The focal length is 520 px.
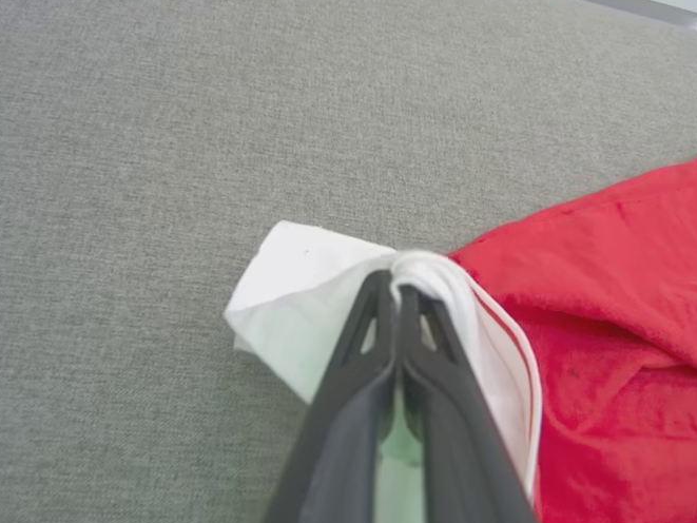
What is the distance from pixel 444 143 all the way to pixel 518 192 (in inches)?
1.62

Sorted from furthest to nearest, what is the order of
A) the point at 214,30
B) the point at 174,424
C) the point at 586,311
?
the point at 214,30 > the point at 586,311 > the point at 174,424

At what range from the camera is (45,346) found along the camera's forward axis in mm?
164

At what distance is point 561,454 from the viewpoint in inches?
6.32

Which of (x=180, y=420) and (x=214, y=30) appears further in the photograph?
(x=214, y=30)

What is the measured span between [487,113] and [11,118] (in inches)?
8.31

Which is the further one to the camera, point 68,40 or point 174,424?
point 68,40

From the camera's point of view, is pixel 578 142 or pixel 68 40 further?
pixel 578 142

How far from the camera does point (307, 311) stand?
5.11 inches

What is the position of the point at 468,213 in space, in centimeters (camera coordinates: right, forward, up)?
(5.2, 21.9, 2.1)

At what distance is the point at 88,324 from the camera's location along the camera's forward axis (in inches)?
6.66

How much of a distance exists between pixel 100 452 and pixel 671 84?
369 mm

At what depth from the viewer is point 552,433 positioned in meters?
0.16

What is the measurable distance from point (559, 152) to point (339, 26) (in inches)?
5.31

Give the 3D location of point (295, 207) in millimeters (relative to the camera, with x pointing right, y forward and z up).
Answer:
(-21, 204, 22)

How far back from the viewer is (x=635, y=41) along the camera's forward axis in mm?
348

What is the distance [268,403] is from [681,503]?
13.7 centimetres

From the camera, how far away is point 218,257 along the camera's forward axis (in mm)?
189

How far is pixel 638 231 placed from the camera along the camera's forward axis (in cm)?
22.5

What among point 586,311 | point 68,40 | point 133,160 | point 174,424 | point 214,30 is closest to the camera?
point 174,424

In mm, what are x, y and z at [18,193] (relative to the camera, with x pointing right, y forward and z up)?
(-118, 188, 25)

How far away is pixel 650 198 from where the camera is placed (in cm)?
23.8

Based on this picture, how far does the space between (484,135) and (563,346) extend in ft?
0.37
